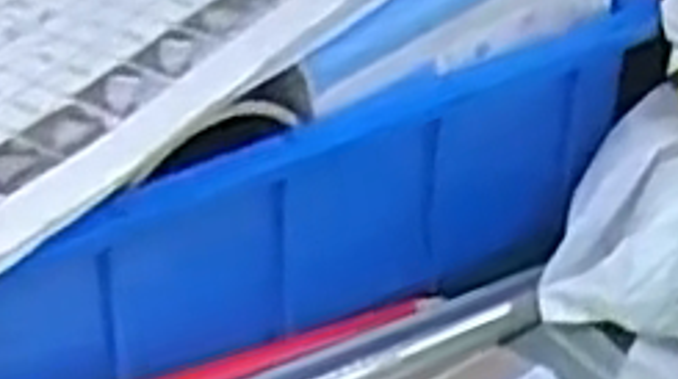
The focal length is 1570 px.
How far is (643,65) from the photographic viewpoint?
49.4cm

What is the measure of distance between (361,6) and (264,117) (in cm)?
4.1

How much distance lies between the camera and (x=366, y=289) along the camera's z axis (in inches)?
18.79

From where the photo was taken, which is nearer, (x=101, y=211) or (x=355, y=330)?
(x=101, y=211)

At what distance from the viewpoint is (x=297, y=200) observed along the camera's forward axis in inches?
17.17

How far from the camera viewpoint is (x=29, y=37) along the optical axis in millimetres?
461

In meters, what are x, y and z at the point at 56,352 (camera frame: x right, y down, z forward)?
(-0.080, 0.046, 0.454)

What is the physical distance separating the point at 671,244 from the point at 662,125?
0.044 metres

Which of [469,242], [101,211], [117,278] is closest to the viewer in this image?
[101,211]

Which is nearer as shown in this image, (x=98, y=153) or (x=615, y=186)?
(x=98, y=153)

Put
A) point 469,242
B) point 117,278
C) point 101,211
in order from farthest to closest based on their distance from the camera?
point 469,242 → point 117,278 → point 101,211

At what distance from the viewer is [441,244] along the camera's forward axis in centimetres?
48.3

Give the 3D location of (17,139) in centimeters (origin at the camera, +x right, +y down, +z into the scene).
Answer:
(-8.4, -1.3, 41.6)

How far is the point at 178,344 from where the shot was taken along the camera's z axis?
464 millimetres

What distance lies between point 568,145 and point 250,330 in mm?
116

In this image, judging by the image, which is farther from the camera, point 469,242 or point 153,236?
point 469,242

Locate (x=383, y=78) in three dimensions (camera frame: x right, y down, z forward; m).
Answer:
(0.013, -0.032, 0.449)

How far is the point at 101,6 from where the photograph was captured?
469 mm

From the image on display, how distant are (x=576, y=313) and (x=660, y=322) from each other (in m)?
0.028

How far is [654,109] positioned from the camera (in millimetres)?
498

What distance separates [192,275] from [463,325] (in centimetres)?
8.8

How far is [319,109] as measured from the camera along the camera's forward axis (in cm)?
44.0

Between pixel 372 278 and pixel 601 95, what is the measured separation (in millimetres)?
93
